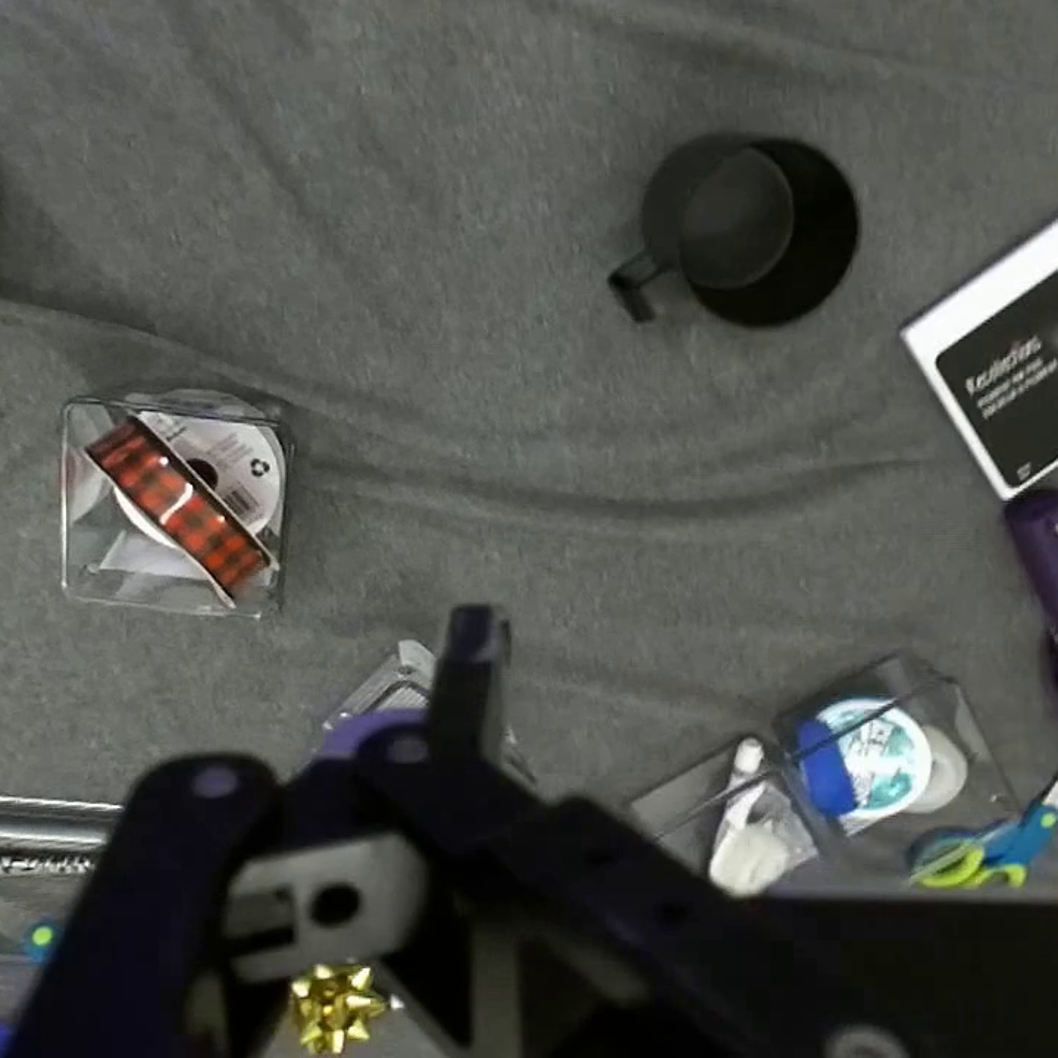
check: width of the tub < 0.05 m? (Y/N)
N.
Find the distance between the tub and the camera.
From the lens, the tub is about 0.584 m away.
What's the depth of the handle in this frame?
The distance between the lens and the handle is 0.538 m.
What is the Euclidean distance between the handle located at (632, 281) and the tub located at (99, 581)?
The real-world distance between the handle and the tub is approximately 0.329 m.
